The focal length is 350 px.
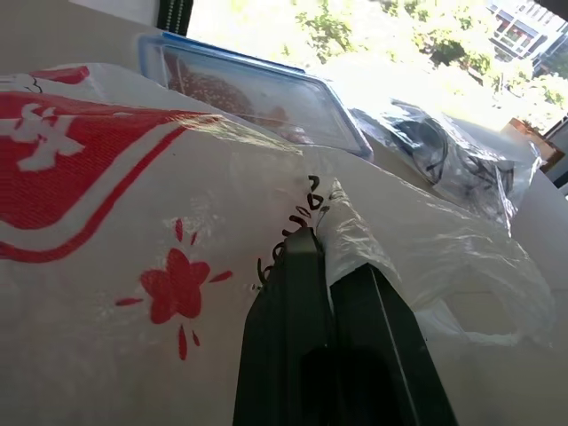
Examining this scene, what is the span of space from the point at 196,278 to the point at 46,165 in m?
0.06

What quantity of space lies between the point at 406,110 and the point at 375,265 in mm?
570

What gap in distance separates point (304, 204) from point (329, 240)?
2.5 cm

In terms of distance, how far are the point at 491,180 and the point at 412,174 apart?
12.3 centimetres

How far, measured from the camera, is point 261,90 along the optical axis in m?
0.33

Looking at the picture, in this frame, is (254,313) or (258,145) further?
(258,145)

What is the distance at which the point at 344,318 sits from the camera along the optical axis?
0.06 meters

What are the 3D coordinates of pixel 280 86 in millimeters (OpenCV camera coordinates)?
(-4, -128, 347)

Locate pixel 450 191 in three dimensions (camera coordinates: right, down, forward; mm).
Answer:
(232, -33, 483)

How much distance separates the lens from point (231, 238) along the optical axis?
110mm

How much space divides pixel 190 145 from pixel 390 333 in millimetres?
85

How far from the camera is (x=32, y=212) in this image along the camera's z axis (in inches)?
4.20

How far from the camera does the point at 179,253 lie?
11.0 cm

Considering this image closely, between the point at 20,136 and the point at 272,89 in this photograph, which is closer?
the point at 20,136

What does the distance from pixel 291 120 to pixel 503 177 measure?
14.94 inches

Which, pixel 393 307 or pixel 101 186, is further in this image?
pixel 101 186

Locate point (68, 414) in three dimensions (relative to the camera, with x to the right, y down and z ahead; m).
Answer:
(-0.071, 0.066, 0.113)

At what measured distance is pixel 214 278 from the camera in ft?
0.36

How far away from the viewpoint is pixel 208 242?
111mm

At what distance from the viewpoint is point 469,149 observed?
522 millimetres

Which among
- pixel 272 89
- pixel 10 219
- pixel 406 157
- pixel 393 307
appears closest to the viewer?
pixel 393 307

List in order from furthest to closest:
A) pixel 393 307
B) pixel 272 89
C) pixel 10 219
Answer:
pixel 272 89, pixel 10 219, pixel 393 307

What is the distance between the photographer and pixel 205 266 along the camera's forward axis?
0.11 metres
